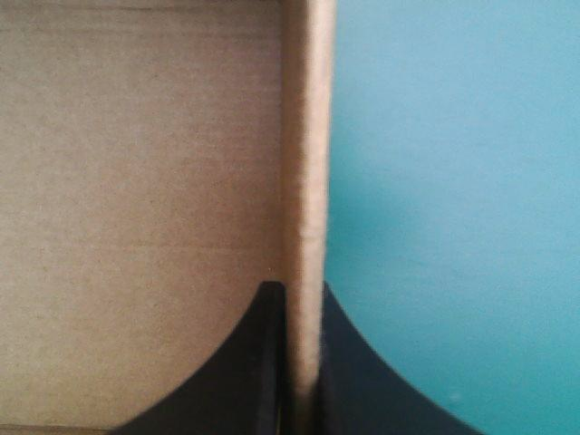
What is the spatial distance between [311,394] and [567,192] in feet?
0.467

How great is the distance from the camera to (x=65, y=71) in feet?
0.517

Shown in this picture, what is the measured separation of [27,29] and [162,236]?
0.085 meters

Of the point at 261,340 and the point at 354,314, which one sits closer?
the point at 261,340

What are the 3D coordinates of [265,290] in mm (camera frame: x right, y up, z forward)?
(-6, -23, 111)

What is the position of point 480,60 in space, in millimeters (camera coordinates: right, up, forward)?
(71, 51, 168)

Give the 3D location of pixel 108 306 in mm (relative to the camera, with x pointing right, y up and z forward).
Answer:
(-72, -44, 180)

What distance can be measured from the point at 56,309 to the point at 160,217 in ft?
0.192

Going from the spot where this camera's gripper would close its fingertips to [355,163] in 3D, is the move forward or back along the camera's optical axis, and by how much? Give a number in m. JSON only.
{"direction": "forward", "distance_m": 0.053}

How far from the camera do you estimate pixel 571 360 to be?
7.39 inches

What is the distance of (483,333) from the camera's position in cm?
18.6

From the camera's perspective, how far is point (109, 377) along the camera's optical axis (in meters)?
0.188

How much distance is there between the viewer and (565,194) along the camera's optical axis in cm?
17.6

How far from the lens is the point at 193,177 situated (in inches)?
6.60

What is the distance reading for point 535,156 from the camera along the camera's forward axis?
17.4 centimetres

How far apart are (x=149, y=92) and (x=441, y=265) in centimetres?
13.1

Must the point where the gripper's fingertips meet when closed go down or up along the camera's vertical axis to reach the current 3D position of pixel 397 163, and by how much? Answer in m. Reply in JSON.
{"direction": "up", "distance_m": 0.045}

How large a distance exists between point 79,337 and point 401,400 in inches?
6.16

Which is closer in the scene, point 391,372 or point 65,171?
point 391,372

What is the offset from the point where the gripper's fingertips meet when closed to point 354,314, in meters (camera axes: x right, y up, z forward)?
(0.026, -0.017, 0.064)

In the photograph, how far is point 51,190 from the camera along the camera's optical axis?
0.552 ft

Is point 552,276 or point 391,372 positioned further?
point 552,276

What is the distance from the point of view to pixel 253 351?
84 mm

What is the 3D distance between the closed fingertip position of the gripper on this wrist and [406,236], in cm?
7.6

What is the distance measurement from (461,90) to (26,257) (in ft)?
0.586
